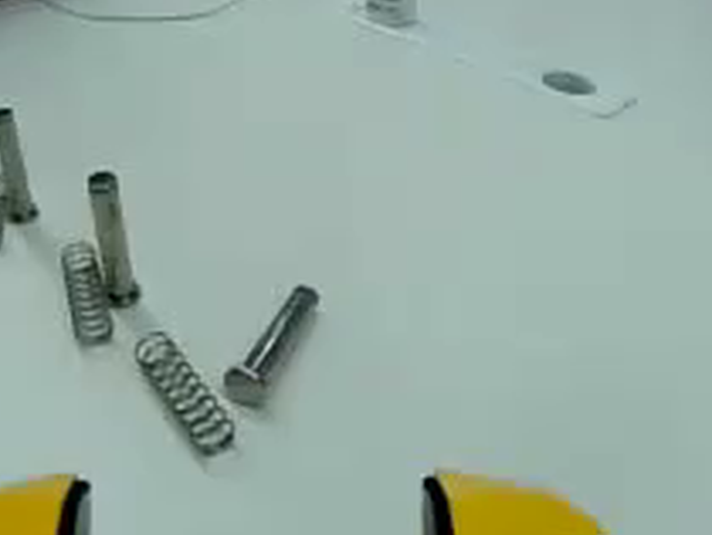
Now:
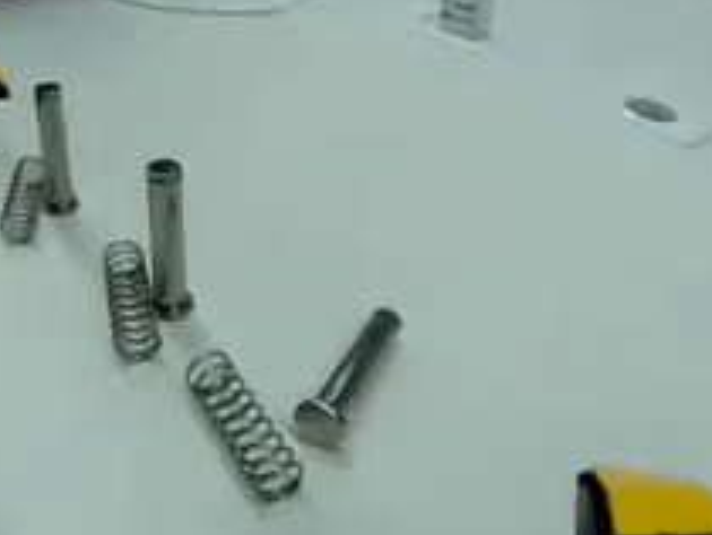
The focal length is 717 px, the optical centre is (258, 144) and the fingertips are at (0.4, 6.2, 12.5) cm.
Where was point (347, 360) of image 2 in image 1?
[271, 331]
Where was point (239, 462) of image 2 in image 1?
[182, 423]
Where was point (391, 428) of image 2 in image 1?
[313, 388]
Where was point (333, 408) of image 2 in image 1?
[258, 373]
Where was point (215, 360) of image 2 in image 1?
[157, 339]
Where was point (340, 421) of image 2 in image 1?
[265, 384]
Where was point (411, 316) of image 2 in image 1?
[329, 289]
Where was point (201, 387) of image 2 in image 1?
[148, 362]
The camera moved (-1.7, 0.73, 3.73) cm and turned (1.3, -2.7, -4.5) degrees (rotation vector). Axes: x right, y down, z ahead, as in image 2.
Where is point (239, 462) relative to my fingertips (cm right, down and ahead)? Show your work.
Same point in image 1: (182, 423)
Lens distortion: too large to triangulate
Depth by eye ≈ 18.9 cm
Right of the camera ≈ -0.5 cm
Down from the camera ≈ 9.0 cm
From the fingertips = (right, down, depth) - fingertips = (-0.5, 9.0, 18.9) - (0.4, 6.2, 12.5) = (-0.9, 2.8, 6.4) cm
Would closing now pinch that exact spot? no
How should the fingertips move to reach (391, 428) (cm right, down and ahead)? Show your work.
Same point in image 1: (313, 388)
Lens distortion: too large to triangulate
Depth by eye ≈ 20.4 cm
Right of the camera ≈ 4.1 cm
Down from the camera ≈ 8.7 cm
From the fingertips = (right, down, depth) - fingertips = (4.1, 8.7, 20.4) - (0.4, 6.2, 12.5) = (3.7, 2.5, 7.9) cm
Would closing now pinch that exact spot? no
